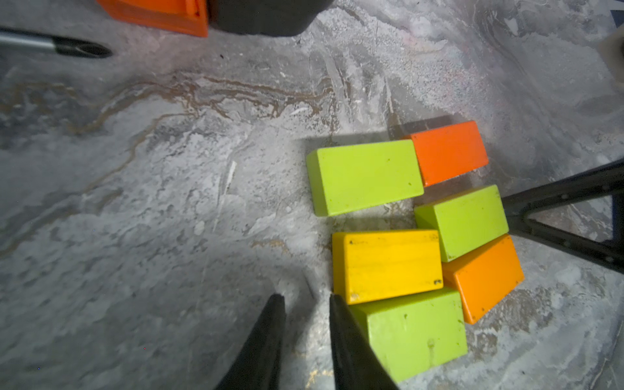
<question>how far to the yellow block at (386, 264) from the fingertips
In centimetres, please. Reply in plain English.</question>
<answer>Straight-line range from the fingertips to the yellow block at (386, 264): 4.0 centimeters.</answer>
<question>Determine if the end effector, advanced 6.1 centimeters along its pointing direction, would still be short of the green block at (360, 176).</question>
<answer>no</answer>
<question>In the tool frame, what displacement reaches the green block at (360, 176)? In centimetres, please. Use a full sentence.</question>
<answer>The hand-frame displacement from the fingertips to the green block at (360, 176) is 2.5 centimeters to the right, 4.4 centimeters up and 3.2 centimeters forward.</answer>
